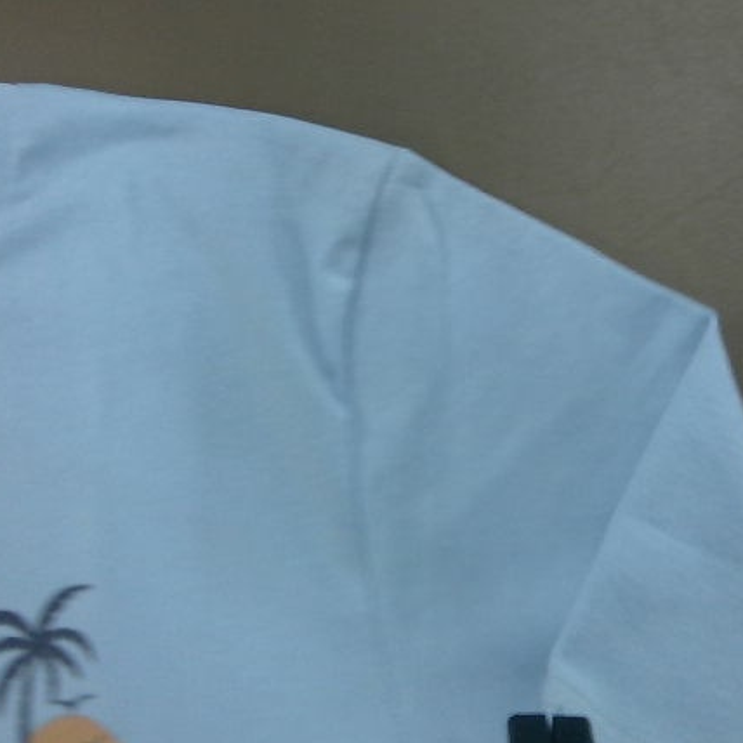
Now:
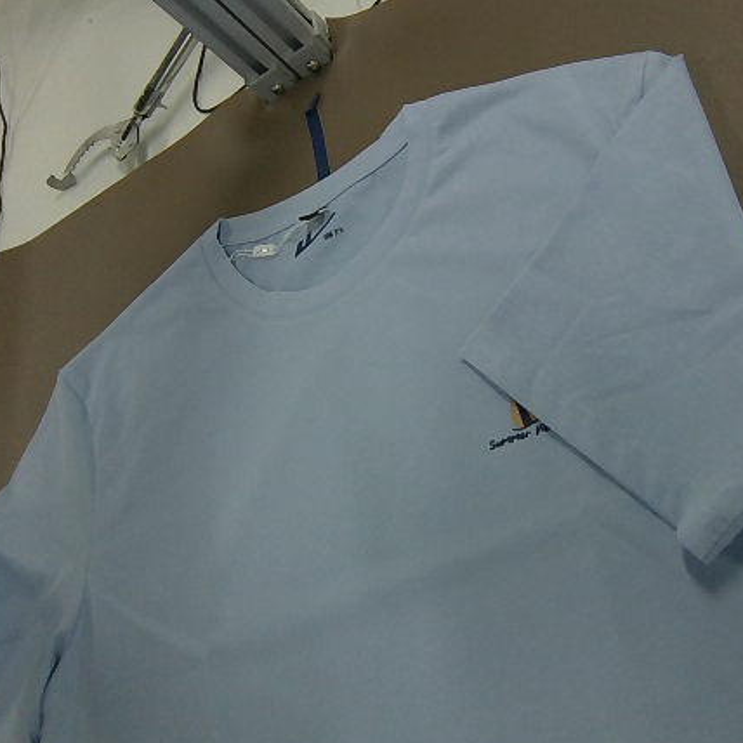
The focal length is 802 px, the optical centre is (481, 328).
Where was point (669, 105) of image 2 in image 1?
[403, 275]
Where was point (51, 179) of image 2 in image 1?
out of view
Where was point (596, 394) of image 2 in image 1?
out of view
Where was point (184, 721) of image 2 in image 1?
out of view
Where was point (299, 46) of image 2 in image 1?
out of view
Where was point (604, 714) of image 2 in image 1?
out of view
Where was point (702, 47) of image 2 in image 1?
[488, 172]
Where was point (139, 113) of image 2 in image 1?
out of view
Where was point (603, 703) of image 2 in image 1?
out of view
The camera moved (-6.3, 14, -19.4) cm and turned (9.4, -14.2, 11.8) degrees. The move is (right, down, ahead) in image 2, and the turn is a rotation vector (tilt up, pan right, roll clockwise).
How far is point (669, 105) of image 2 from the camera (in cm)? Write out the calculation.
Same point in image 1: (403, 275)
Lens distortion: small
With the camera's turn undone = (403, 275) rotated by (-9.4, 14.2, -11.8) degrees = (606, 403)
Shift in y = 403 - 105 = 298 px
Pixels from centre = 403 - 328 = 75 px
Depth = (focal length × move down - pixels from centre × move ahead) / shift = (802 × 14 - 75 × (-19.4)) / 298 = (11228 - (-1455)) / 298 = 12683 / 298 = 42.6 cm
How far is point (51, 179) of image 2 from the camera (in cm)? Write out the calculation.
Same point in image 1: out of view, so can't triangulate
Depth ≈ 89.8 cm
